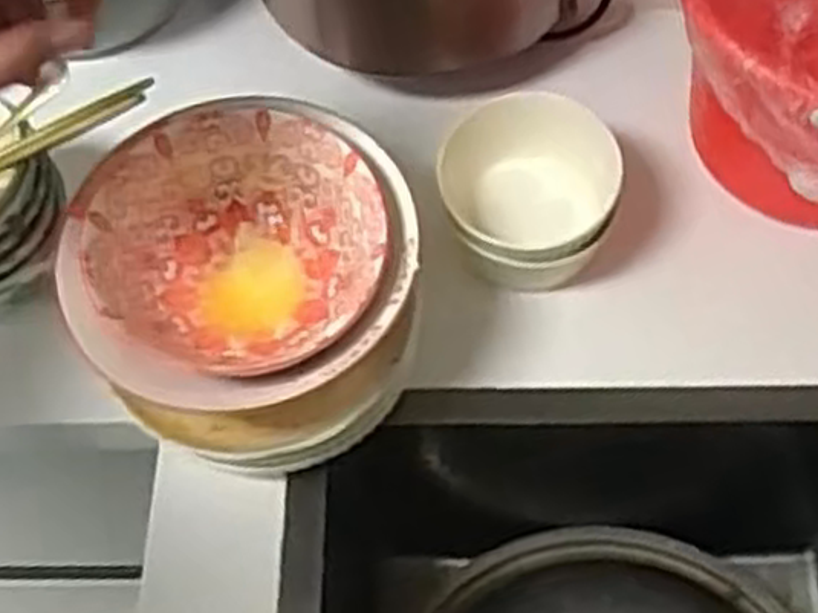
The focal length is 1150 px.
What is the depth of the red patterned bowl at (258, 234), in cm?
65.2
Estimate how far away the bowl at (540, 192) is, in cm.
74.6
